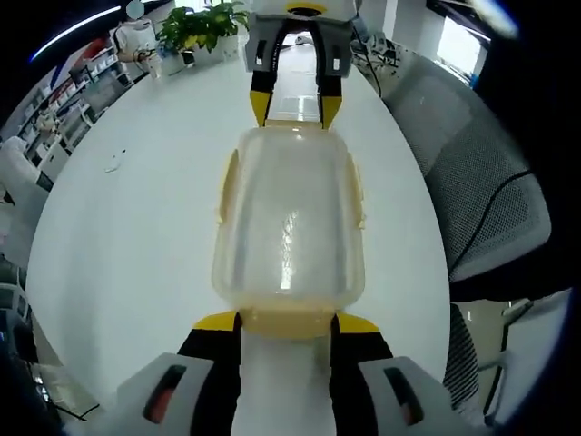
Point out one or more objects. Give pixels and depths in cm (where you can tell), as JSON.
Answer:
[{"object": "clear plastic container", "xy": [289, 227]}, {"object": "grey mesh chair", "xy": [481, 182]}, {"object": "white table", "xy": [136, 227], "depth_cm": 21.4}]

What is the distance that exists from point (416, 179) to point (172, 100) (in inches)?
24.29

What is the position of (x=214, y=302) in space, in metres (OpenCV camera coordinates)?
(-0.075, 0.079, 0.176)

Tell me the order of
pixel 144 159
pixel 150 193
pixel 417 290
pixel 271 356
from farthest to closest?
pixel 144 159 > pixel 150 193 > pixel 417 290 > pixel 271 356

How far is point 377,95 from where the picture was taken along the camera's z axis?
37.2 cm

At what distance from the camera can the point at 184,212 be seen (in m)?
0.223

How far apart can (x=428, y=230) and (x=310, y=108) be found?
29.4cm

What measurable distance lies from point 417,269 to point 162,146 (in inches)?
17.77

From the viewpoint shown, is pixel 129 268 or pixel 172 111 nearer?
pixel 129 268

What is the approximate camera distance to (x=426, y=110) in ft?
0.875

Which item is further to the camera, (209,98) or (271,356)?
(209,98)

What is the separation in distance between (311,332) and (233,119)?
35.2 cm

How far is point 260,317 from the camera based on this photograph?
11.0 cm

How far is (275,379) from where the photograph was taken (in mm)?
142

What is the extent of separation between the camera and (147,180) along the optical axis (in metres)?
0.252

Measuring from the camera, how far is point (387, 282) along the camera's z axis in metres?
0.182

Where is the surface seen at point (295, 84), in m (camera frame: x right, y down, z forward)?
(0.017, -0.346, 0.381)

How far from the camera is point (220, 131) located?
29.4 cm
